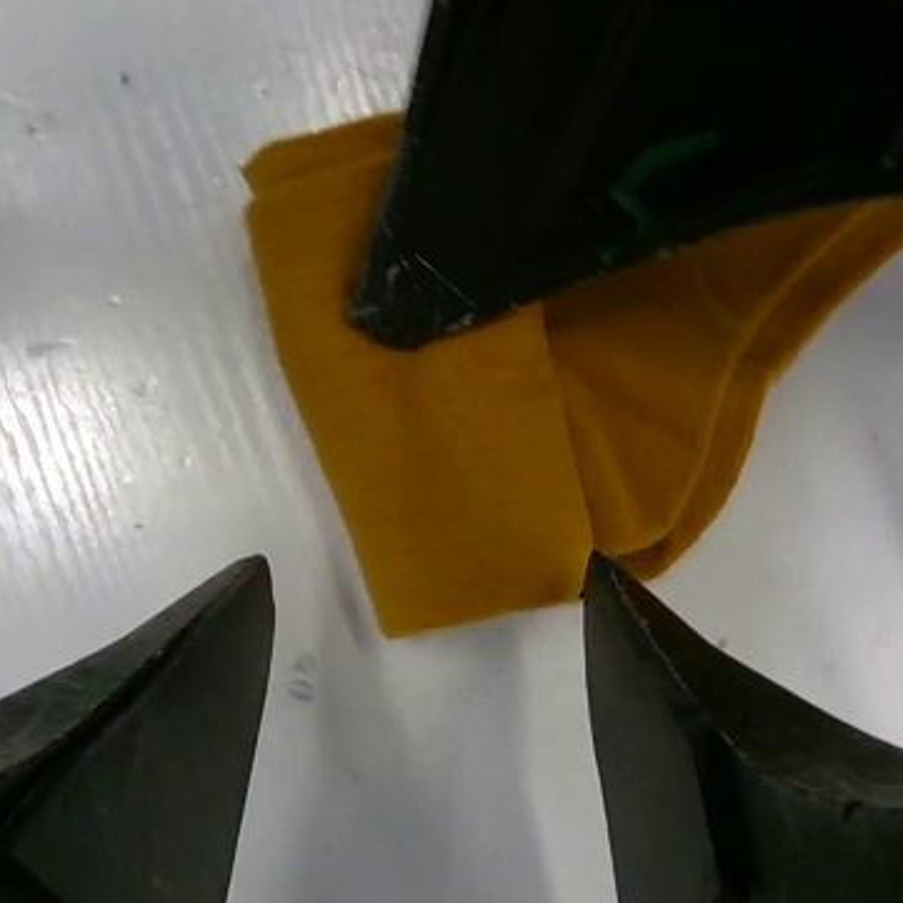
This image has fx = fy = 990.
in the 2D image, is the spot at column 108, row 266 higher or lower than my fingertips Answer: The spot at column 108, row 266 is higher in the 2D image.
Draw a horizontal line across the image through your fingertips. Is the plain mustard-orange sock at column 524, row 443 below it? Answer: No.
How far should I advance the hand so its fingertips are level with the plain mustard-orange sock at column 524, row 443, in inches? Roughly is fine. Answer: 1 in in the pointing direction.
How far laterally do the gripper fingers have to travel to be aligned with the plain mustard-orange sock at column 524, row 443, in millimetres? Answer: Around 16 mm right.
